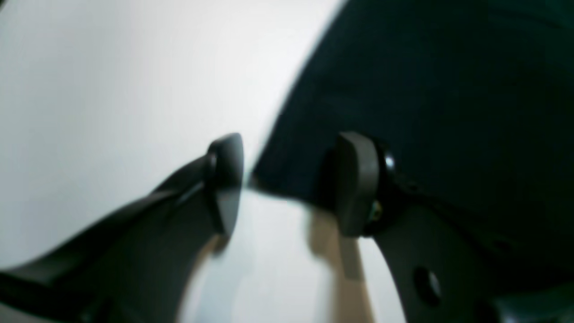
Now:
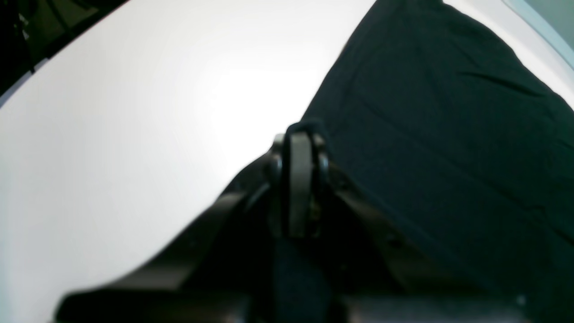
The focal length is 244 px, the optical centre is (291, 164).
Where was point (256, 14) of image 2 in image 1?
out of view
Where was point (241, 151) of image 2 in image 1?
out of view
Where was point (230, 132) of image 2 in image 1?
out of view
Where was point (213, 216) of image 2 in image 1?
on the gripper
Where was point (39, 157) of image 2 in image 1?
out of view
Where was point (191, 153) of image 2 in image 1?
out of view
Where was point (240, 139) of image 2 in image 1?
out of view
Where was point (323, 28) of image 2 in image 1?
out of view
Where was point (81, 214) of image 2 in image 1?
out of view
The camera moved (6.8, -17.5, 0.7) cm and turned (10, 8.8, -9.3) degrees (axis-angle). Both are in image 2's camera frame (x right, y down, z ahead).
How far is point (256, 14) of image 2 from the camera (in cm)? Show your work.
Match in image 1: out of view, so can't triangulate
Estimated depth ≈ 26.7 cm
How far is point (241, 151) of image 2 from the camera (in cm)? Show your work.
Match in image 1: out of view, so can't triangulate
Estimated depth ≈ 20.8 cm
